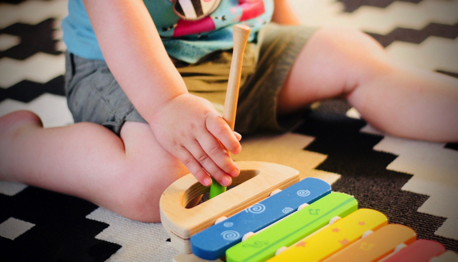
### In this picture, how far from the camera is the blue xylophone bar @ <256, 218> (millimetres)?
530 millimetres.

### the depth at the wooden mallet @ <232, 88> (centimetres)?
56.7 centimetres.

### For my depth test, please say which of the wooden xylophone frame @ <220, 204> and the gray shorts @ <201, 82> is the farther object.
The gray shorts.

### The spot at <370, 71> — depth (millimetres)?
765 millimetres.

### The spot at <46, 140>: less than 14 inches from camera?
No.

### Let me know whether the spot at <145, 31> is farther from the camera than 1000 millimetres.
No.

